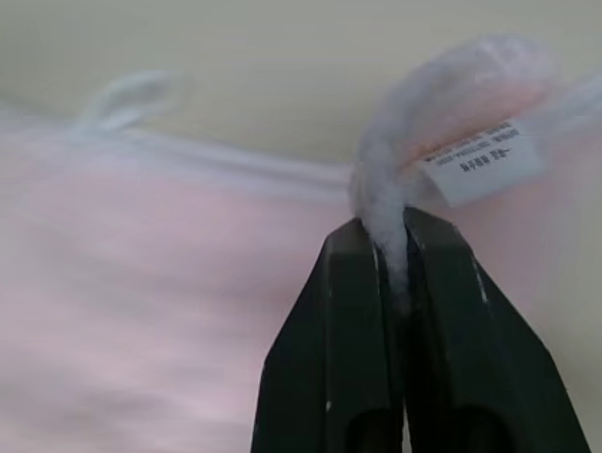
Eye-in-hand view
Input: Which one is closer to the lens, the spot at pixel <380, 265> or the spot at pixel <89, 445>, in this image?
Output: the spot at pixel <380, 265>
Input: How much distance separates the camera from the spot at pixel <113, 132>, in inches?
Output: 8.6 inches
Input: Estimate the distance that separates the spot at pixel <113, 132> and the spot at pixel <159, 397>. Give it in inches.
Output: 4.1 inches
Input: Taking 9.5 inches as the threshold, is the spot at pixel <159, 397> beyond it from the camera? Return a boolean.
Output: false
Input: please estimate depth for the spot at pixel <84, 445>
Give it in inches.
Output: 6.6 inches
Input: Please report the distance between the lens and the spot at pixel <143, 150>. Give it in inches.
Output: 8.4 inches
